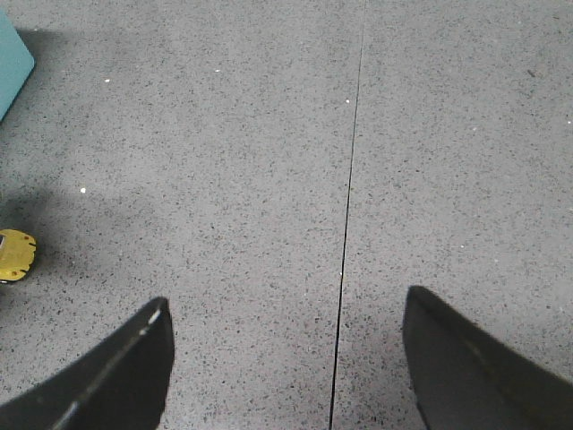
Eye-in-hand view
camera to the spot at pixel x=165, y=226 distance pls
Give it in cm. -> Looks like 40.1 cm.
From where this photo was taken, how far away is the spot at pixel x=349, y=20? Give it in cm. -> The spot at pixel x=349, y=20 sits about 50.4 cm away.
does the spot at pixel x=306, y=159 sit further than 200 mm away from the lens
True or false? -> true
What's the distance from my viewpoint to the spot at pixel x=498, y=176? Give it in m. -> 0.393 m or so.
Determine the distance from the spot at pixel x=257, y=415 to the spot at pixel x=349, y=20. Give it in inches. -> Around 16.4 in, point to point.
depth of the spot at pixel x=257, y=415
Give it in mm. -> I'd say 321 mm.
